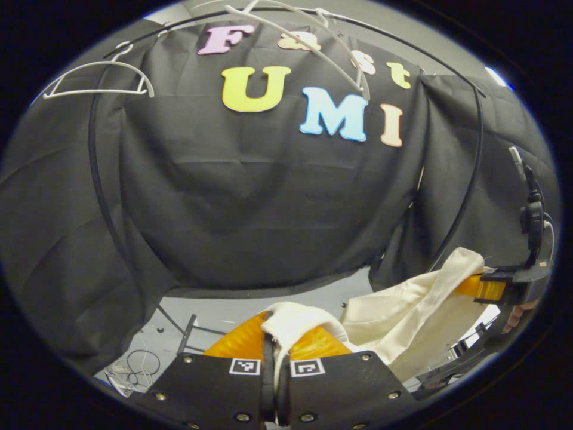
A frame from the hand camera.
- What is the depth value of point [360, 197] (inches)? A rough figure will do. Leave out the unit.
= 41
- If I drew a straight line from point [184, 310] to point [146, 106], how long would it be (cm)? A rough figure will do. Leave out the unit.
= 135
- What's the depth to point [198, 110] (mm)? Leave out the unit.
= 653
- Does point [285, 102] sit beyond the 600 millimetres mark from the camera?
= Yes.
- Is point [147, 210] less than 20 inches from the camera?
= No.
